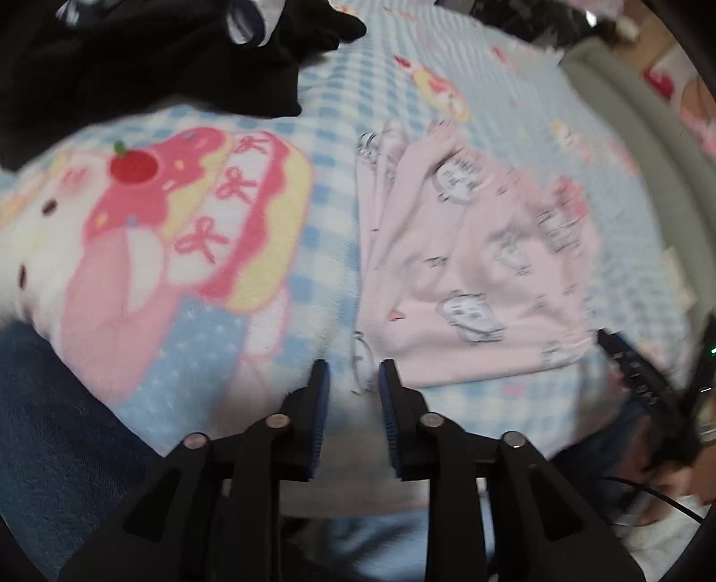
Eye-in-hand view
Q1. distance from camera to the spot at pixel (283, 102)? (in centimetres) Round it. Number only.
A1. 15

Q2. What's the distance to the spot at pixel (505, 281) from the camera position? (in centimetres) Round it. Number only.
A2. 15

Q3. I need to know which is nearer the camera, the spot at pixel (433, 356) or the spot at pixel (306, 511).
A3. spot at pixel (306, 511)

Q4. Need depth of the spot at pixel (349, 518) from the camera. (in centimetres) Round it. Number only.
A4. 10

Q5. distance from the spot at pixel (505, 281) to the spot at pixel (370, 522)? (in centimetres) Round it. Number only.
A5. 16

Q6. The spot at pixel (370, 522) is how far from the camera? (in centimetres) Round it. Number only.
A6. 10

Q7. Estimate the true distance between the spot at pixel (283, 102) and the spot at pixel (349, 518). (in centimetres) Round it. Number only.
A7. 25

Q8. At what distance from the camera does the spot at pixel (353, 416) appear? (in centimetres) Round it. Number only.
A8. 12

